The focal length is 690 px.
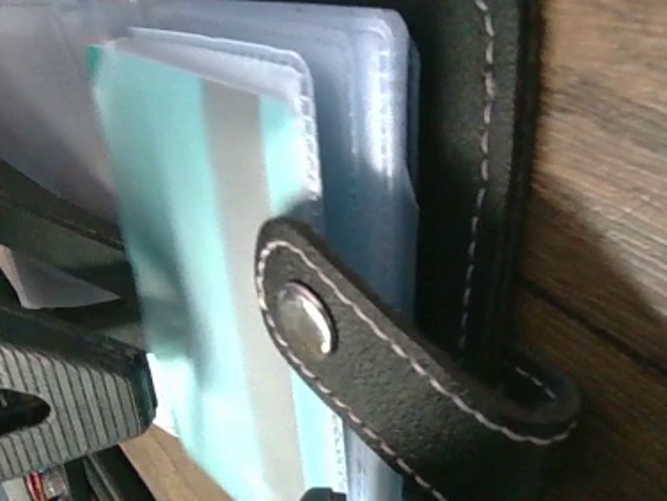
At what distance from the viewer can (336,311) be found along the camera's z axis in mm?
78

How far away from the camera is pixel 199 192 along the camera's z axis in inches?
4.08

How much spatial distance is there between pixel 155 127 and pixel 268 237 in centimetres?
3.5

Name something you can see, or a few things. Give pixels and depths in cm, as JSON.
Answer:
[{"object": "card holder", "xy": [499, 84], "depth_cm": 7.0}]

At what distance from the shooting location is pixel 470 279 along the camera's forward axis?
7.9 cm

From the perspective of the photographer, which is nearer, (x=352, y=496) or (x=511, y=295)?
(x=511, y=295)

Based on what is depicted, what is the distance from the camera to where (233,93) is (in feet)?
0.289

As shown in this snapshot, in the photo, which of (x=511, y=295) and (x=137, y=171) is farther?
(x=137, y=171)

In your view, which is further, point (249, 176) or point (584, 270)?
point (249, 176)

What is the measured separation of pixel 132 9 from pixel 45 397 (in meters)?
0.063

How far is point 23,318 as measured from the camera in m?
0.109

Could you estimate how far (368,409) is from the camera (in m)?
0.080

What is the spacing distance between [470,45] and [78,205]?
0.346ft

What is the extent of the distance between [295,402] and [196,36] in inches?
2.16

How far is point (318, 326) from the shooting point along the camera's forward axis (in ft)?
0.261

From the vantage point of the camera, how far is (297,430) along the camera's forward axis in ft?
0.353

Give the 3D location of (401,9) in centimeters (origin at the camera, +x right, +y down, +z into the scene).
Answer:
(0.8, -2.6, 7.6)

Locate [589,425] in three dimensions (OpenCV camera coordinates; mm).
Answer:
(29, 20, 77)
